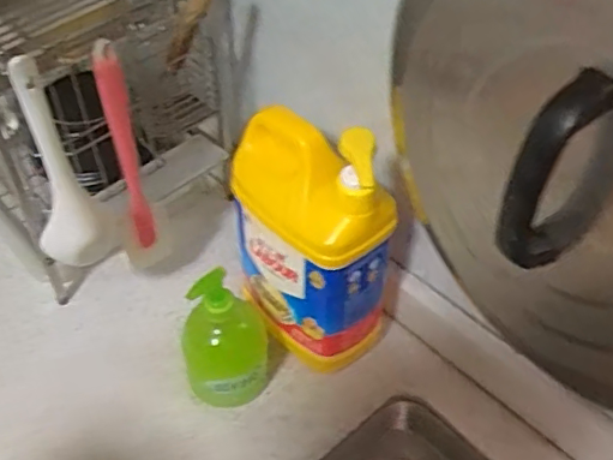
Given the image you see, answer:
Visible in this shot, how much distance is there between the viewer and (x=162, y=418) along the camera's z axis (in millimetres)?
660

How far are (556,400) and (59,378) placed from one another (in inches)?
19.25

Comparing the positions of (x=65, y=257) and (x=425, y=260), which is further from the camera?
(x=425, y=260)

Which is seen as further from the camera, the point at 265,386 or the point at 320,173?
the point at 265,386

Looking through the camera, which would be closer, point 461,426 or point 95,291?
point 461,426

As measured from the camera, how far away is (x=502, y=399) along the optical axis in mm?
668

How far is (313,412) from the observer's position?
66.9 cm

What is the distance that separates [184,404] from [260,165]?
0.831 feet

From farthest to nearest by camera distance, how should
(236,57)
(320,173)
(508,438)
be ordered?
(236,57)
(508,438)
(320,173)

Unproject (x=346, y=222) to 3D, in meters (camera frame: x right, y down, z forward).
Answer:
(0.032, -0.006, 0.561)

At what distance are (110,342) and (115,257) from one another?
5.10 inches

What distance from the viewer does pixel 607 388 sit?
391 millimetres

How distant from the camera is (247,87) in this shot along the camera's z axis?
758 mm

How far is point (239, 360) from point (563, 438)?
301 millimetres

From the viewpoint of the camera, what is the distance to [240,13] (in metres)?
0.72

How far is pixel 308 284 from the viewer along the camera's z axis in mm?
607

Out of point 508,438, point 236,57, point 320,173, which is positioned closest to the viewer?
point 320,173

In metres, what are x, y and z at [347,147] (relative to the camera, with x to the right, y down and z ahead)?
(0.031, -0.063, 0.526)

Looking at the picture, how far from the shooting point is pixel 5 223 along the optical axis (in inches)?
32.06

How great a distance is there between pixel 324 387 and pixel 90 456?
9.36 inches

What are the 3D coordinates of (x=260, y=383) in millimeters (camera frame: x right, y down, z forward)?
(-45, 150, 665)

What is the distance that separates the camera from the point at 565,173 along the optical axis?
1.207 ft

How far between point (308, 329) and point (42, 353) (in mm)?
307
